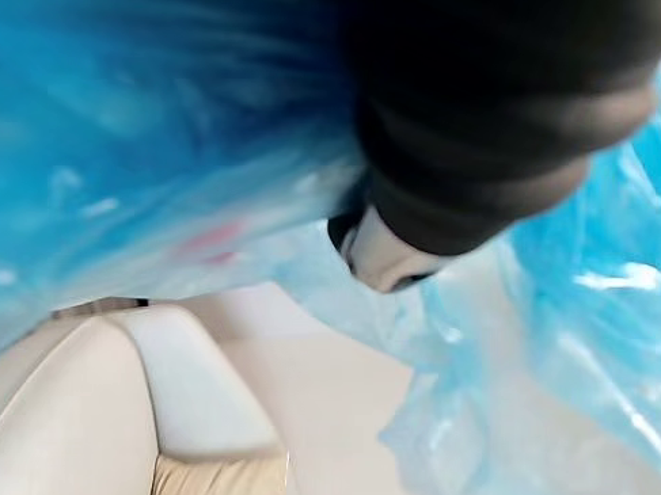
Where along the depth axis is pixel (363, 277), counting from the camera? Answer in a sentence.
The estimated depth of pixel (363, 277) from the camera is 107 millimeters.
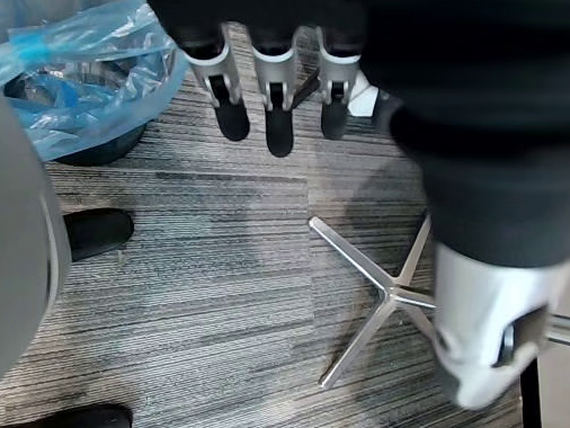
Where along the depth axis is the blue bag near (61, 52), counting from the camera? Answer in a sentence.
The estimated depth of the blue bag near (61, 52) from the camera is 213 millimeters.
